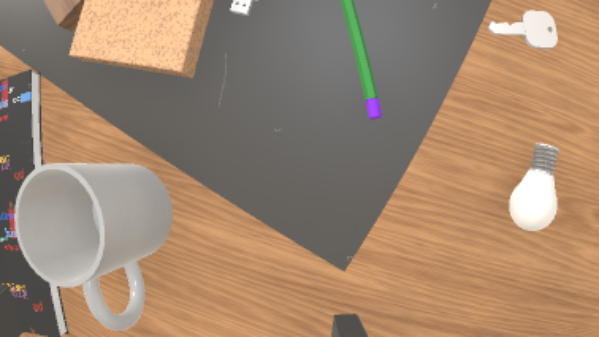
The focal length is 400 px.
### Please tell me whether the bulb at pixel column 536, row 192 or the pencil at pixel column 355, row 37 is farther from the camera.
pencil

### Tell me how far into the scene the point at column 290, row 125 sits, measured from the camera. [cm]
24

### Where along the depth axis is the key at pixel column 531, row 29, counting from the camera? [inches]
9

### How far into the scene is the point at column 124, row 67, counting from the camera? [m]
0.26

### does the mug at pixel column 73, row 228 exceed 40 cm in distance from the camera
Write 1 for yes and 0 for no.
0

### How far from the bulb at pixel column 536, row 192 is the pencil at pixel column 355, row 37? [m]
0.14

